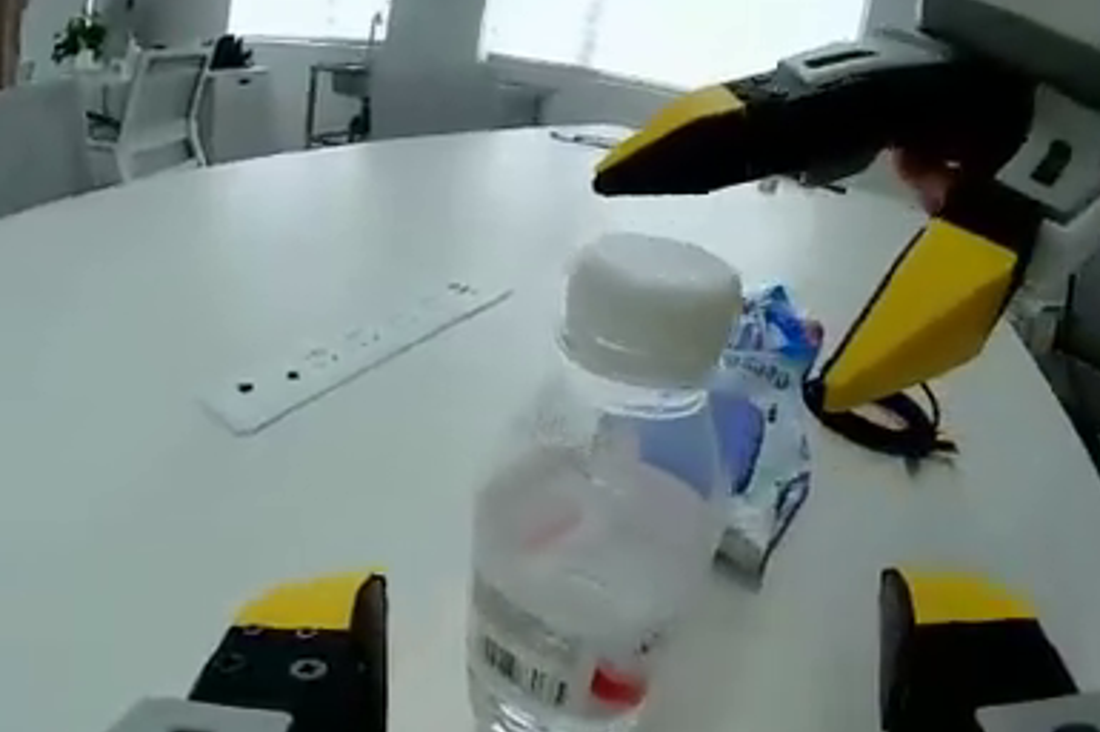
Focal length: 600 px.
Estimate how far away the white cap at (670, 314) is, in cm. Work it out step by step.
True size ≈ 3.0 cm
Endpoints: (568, 294), (730, 326)
Size in pixels = sqrt((730 - 568)^2 + (326 - 294)^2) = 165 px
Distance = focal length * true size / size in pixels = 600 * 3.0 / 165 = 10.9 cm
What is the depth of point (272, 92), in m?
2.839
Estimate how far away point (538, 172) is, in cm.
105.2
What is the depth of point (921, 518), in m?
0.333
